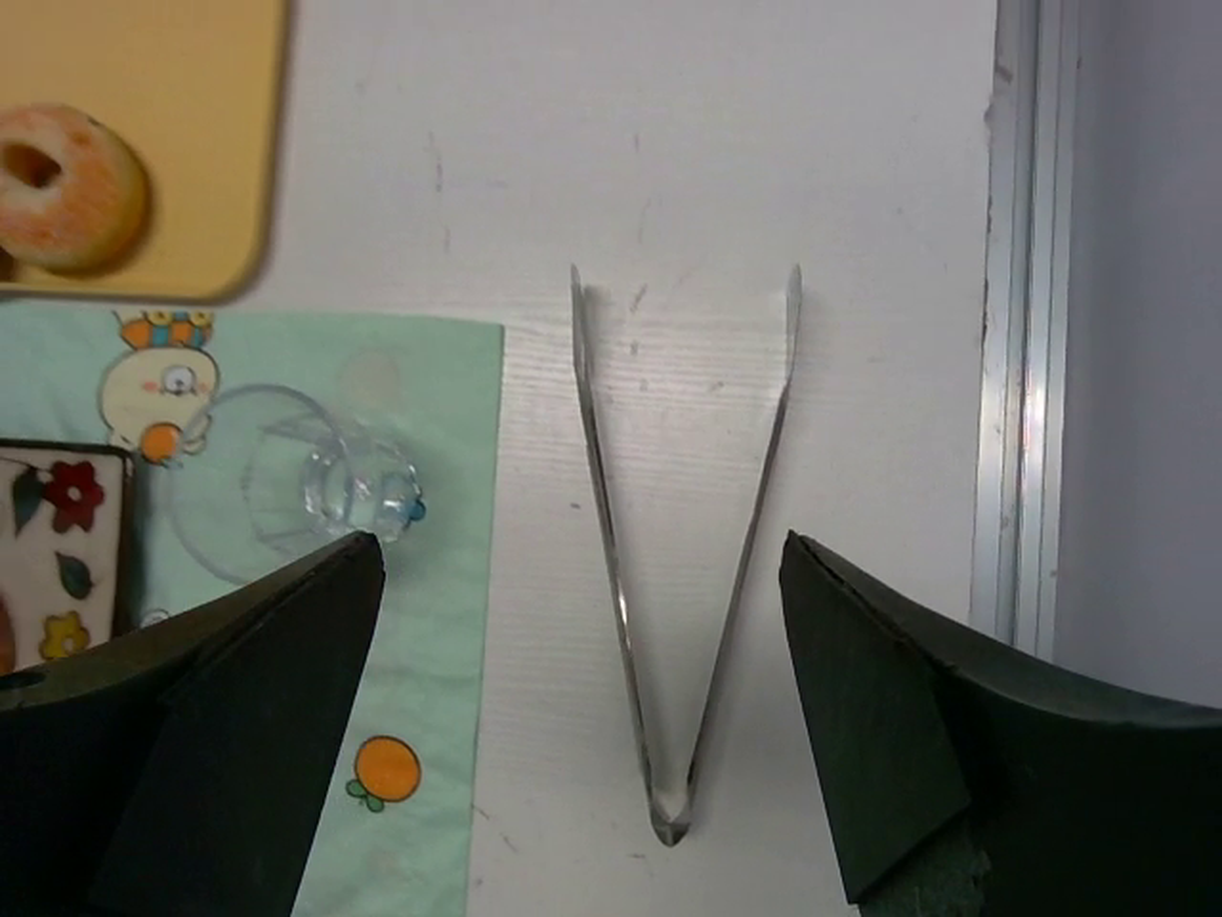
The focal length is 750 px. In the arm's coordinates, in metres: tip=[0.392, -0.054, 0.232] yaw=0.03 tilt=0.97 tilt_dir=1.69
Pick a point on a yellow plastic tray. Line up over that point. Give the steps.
Yellow plastic tray: pixel (180, 75)
Going straight down, the gripper lands at: (660, 537)
Offset right in the picture ≈ -0.268 m
Offset up in the picture ≈ 0.255 m
Picture right, in the arm's axes = (cos(yaw), sin(yaw)) = (cos(0.03), sin(0.03)) = (1.000, 0.030)
Picture up, in the arm's axes = (-sin(yaw), cos(yaw)) = (-0.030, 1.000)
Move = offset right × picture right + offset up × picture up = -0.268 × (1.000, 0.030) + 0.255 × (-0.030, 1.000) = (-0.276, 0.247) m
Target = tip + move = (0.392, -0.054) + (-0.276, 0.247) = (0.116, 0.193) m
Length of the move = √((-0.276)² + 0.247²) = 0.370 m
Lined up already (within 0.02 m)? 0.370 ≥ 0.02, so no
